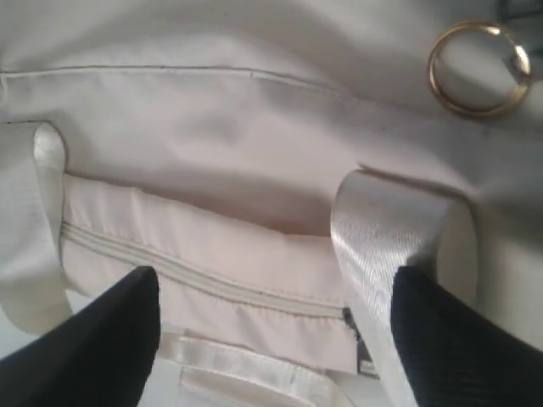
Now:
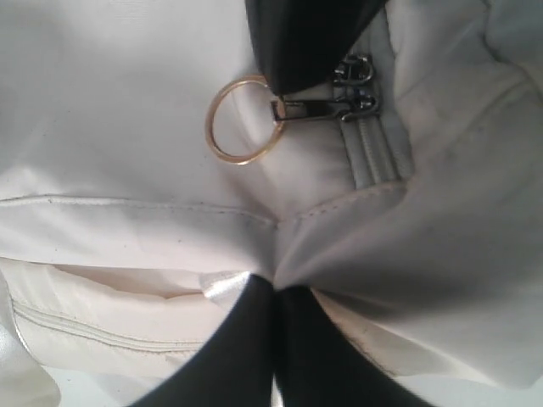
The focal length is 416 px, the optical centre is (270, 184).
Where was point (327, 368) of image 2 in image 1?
on the gripper
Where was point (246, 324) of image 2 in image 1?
on the gripper
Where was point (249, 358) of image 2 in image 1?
on the gripper
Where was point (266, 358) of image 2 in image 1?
on the gripper
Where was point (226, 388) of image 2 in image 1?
on the gripper
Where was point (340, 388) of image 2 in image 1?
on the gripper
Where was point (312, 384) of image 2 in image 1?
on the gripper
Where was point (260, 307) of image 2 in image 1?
on the gripper
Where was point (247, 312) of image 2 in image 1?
on the gripper
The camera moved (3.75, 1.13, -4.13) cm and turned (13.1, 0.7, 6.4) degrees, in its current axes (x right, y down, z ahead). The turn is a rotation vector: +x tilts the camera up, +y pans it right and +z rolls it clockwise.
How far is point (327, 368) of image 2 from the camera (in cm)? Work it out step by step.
In image 1: it moves with the camera, so can't triangulate
Estimated depth ≈ 7.0 cm
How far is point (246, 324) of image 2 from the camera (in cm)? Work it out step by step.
In image 1: it moves with the camera, so can't triangulate
Estimated depth ≈ 8.5 cm
